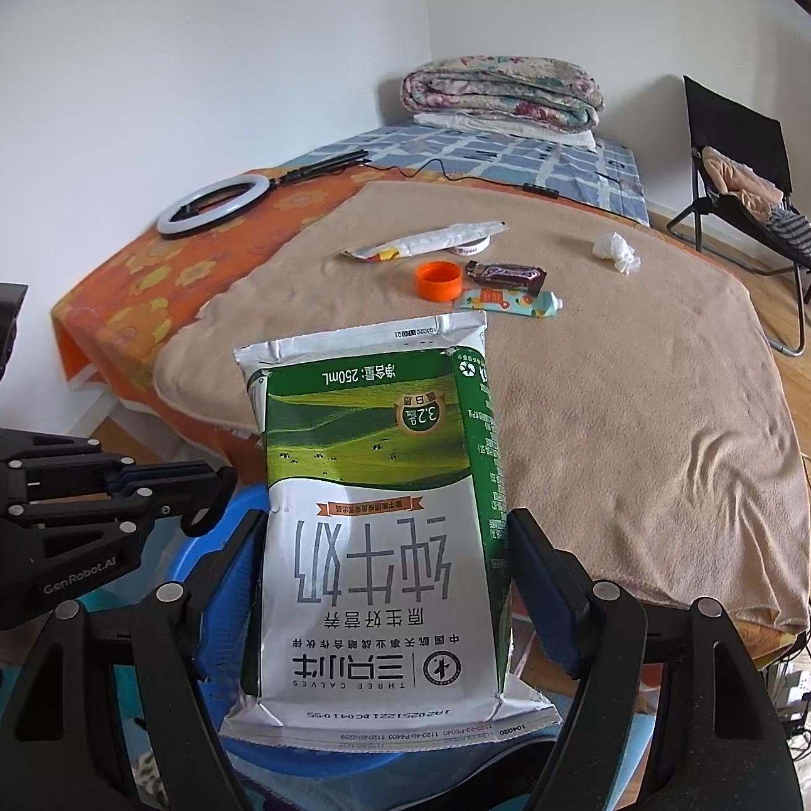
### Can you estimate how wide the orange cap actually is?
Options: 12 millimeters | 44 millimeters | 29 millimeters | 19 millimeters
44 millimeters

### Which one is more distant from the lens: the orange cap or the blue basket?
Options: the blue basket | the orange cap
the orange cap

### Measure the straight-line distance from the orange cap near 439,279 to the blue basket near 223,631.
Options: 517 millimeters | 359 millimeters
359 millimeters

